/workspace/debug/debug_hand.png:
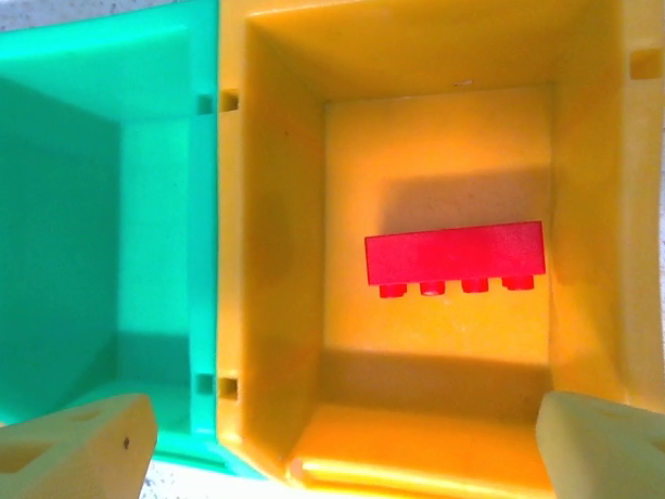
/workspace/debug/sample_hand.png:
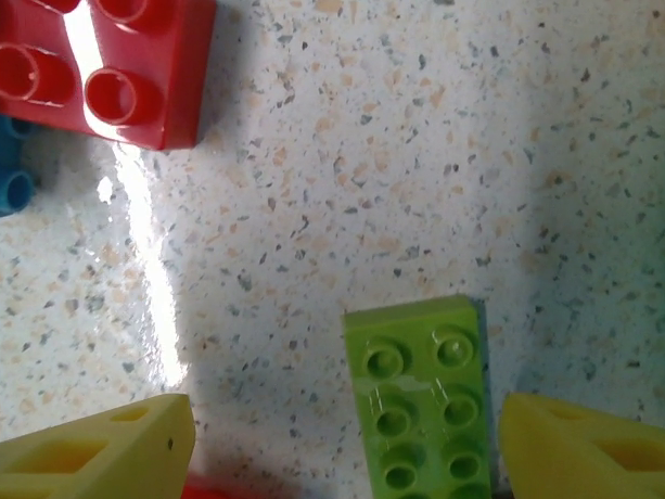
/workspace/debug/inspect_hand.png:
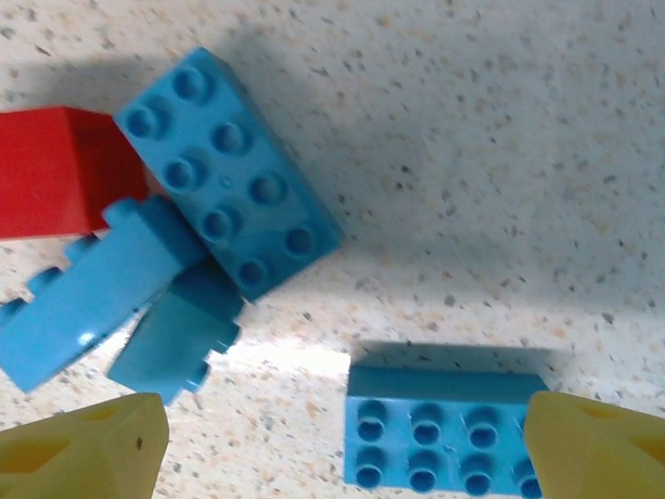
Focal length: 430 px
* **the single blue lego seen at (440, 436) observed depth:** 12.2cm
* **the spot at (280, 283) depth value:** 11.9cm
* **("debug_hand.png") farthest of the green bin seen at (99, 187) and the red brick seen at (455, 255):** The green bin
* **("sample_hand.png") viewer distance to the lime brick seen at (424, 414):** 10.3cm
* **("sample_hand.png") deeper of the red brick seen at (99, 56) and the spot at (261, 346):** The spot at (261, 346)
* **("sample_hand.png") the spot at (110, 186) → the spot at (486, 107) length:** 8.8cm
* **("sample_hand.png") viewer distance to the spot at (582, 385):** 11.3cm
